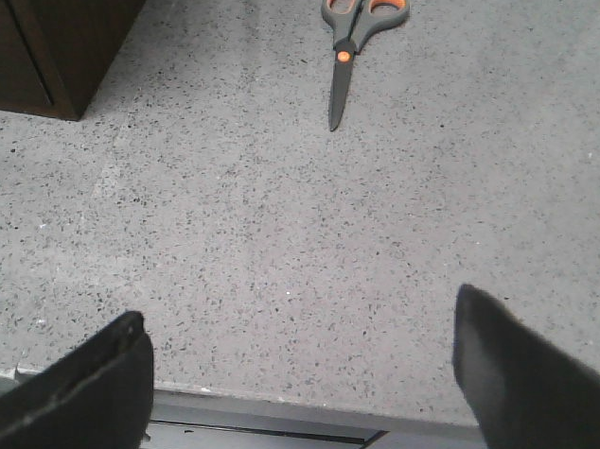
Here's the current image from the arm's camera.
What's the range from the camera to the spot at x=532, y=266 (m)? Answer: Approx. 0.300m.
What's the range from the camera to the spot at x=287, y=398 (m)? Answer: Approx. 0.244m.
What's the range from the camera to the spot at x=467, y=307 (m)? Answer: Approx. 0.110m.
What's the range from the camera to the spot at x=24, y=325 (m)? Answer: Approx. 0.251m.
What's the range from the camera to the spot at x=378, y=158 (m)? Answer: Approx. 0.338m.
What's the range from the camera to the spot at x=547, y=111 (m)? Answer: Approx. 0.383m.
